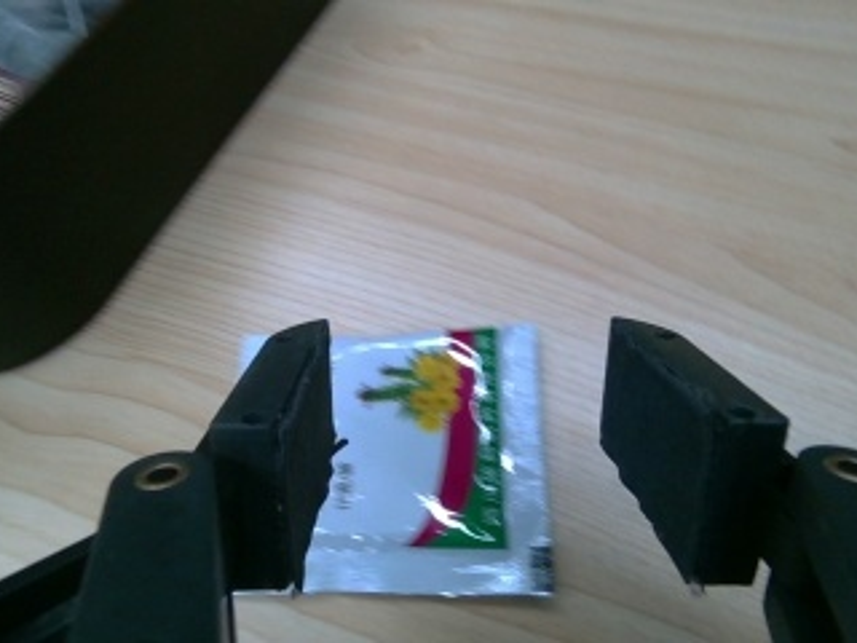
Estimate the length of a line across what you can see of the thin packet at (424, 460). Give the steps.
Real size ≈ 6.9 cm
Edges: (420, 334), (430, 594)
Size in the image = √((430 − 420)² + (594 − 334)²) = 260 px
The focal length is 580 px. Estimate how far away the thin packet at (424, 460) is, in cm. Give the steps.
Depth = focal length × real size / size in the image = 580 × 6.9 / 260 = 15.4 cm
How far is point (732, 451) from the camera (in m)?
0.069
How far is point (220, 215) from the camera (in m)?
0.203
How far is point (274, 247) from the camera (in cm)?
19.4
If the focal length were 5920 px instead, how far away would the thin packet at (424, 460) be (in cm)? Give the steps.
Depth = focal length × real size / size in the image = 5920 × 6.9 / 260 = 157.1 cm
